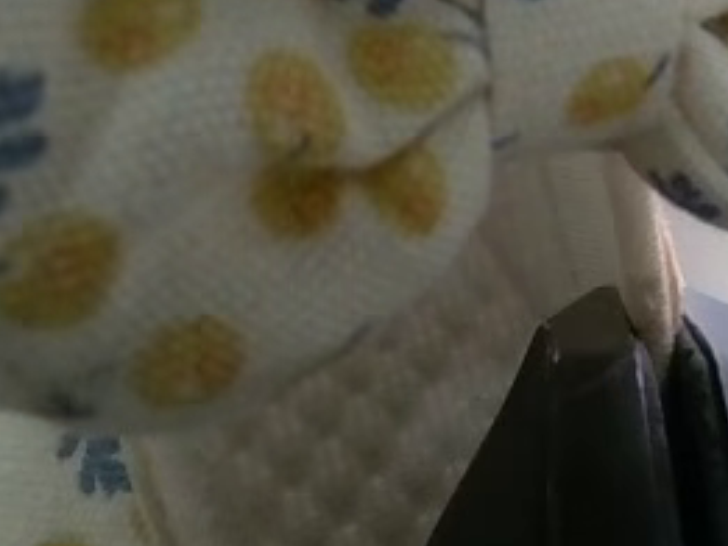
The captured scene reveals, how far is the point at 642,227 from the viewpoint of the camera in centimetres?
7.9

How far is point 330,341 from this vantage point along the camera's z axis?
0.06 metres

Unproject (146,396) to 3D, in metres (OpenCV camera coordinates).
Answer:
(-0.011, 0.007, 0.061)

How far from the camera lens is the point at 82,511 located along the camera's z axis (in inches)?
3.85

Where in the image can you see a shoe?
[227, 104]

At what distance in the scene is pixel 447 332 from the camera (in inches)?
4.13

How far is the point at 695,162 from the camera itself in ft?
0.20

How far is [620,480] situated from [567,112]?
0.02 meters

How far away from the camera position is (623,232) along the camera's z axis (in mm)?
81

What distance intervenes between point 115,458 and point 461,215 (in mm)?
49

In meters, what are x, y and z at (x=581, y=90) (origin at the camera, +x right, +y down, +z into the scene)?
(0.012, -0.010, 0.060)

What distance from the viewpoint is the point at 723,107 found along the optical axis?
0.06m

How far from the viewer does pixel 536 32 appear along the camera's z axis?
58mm

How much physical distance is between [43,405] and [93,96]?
0.02 m
